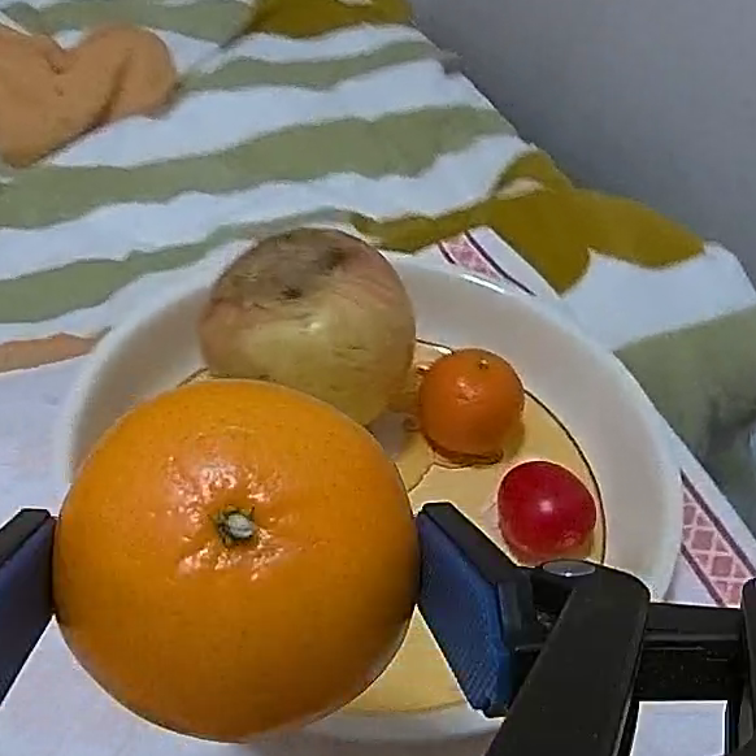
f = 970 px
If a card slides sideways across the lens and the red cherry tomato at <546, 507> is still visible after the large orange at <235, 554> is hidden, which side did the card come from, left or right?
left
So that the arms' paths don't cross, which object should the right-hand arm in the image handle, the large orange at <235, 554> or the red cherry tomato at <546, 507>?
the red cherry tomato
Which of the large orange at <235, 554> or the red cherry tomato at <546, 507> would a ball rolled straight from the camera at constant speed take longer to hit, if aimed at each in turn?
the red cherry tomato
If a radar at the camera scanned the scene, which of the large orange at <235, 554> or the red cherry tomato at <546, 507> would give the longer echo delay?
the red cherry tomato
